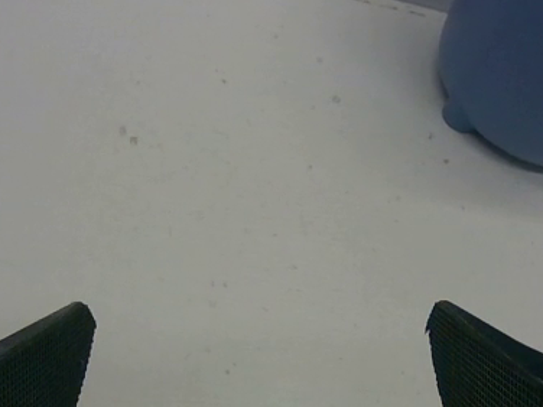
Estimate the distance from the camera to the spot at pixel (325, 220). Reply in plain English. From where the picture was taken, the spot at pixel (325, 220) is about 41.8 cm away.
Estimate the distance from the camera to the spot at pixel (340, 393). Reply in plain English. From where the picture was taken, the spot at pixel (340, 393) is about 34.6 cm away.
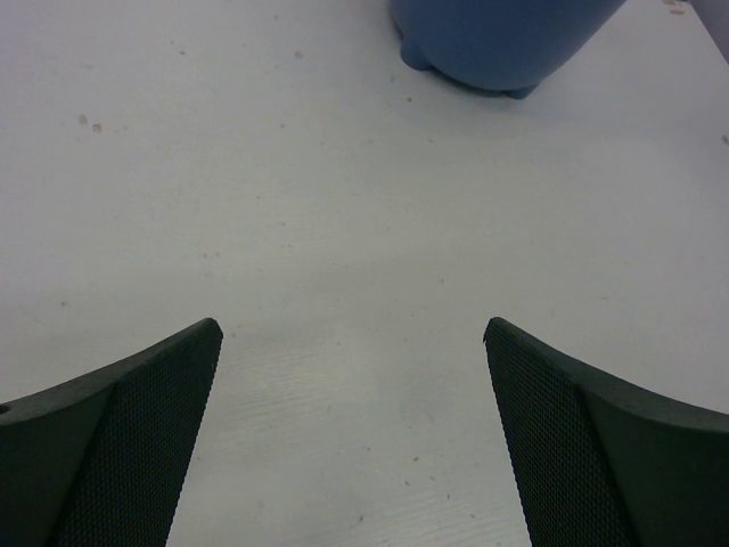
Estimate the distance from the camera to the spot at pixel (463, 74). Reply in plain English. From where the picture was taken, the spot at pixel (463, 74) is about 41.2 cm away.
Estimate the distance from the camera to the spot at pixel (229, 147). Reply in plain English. From where the picture was taken, the spot at pixel (229, 147) is about 33.8 cm away.
